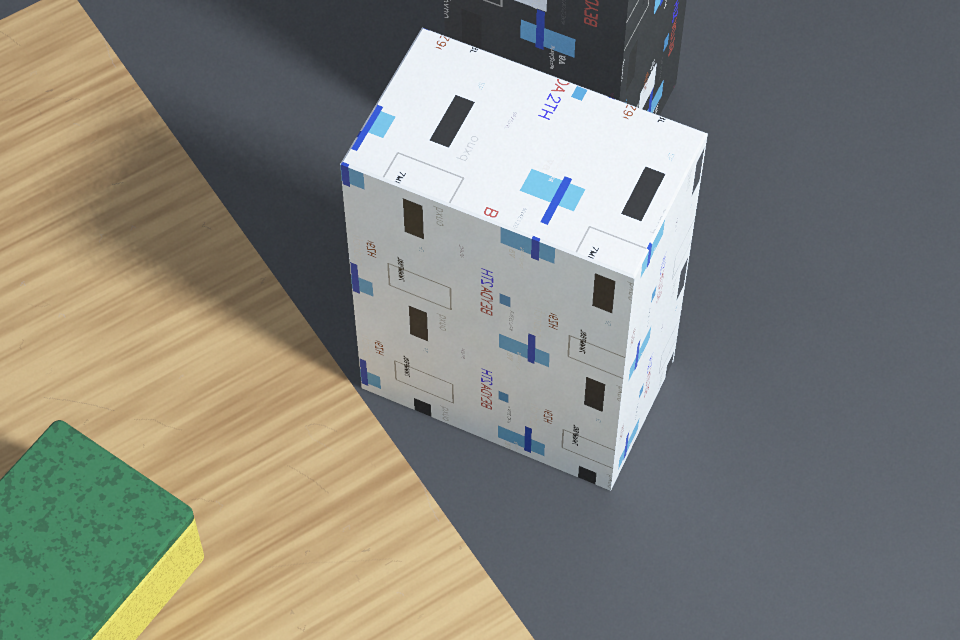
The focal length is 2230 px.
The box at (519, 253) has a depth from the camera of seventy-one centimetres.
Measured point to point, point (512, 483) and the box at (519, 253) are fourteen centimetres apart.
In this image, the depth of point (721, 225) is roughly eighty-eight centimetres.
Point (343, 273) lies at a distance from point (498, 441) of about ten centimetres.
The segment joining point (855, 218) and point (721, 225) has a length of five centimetres.
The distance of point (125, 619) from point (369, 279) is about fifteen centimetres.
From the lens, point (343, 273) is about eighty-seven centimetres away.
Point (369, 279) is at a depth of seventy-seven centimetres.
